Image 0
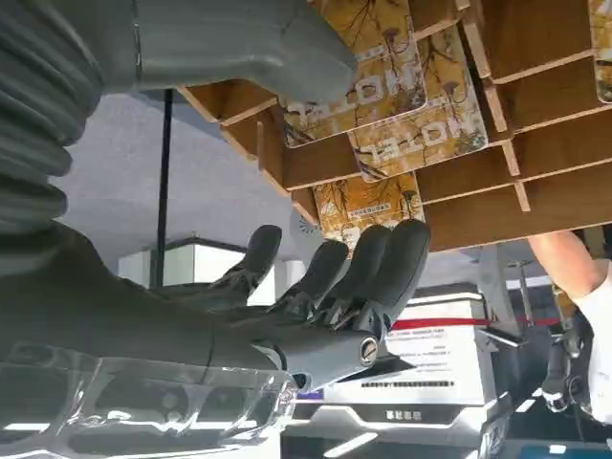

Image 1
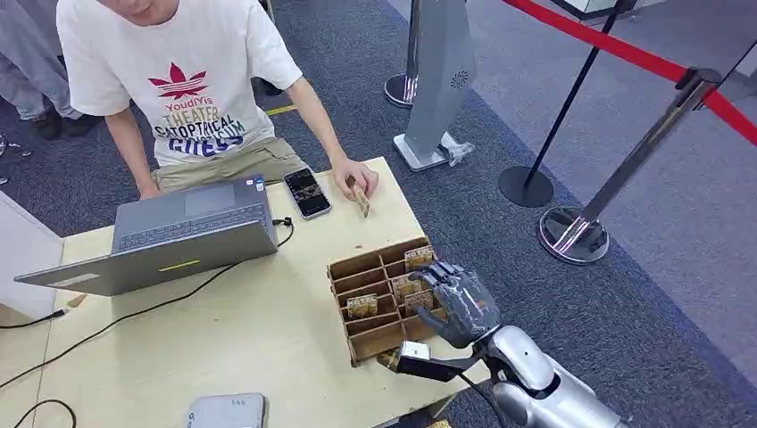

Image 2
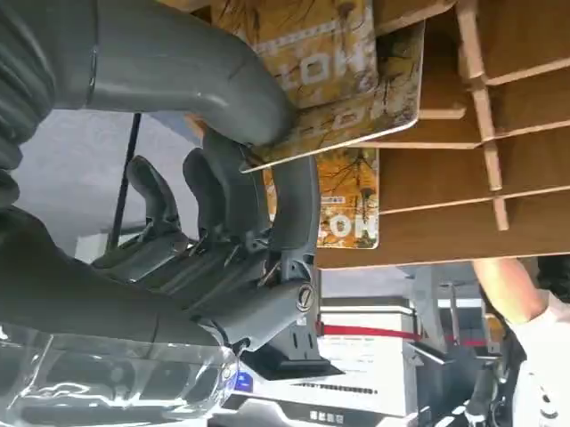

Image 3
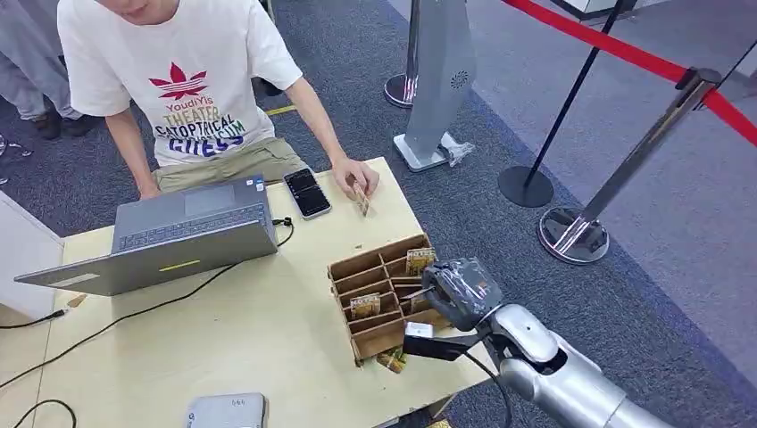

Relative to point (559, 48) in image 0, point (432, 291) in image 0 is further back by 5.23 metres.
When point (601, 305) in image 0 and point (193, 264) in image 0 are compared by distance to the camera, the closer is point (601, 305) in image 0.
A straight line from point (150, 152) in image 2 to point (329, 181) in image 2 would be 1.95 metres long.
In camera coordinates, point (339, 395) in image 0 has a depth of 5.72 metres.
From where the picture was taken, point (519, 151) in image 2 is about 0.14 metres away.
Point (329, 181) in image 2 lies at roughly 0.16 metres from the camera.
